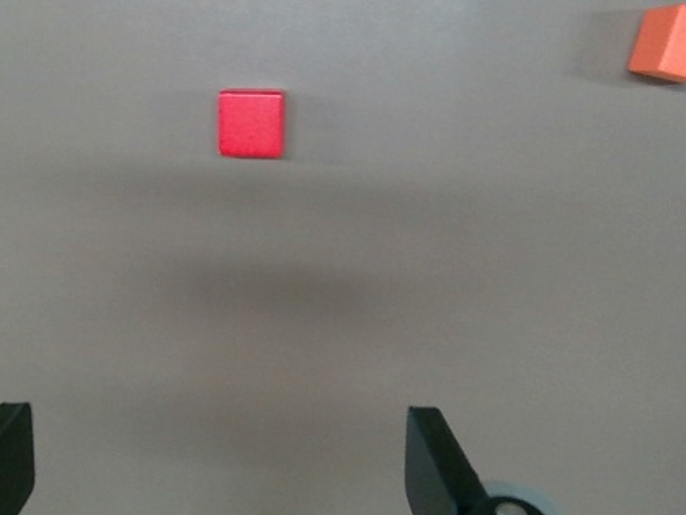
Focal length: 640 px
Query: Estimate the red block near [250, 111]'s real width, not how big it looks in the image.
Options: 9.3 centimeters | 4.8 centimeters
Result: 4.8 centimeters
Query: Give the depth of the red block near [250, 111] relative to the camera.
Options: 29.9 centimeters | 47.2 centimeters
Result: 47.2 centimeters
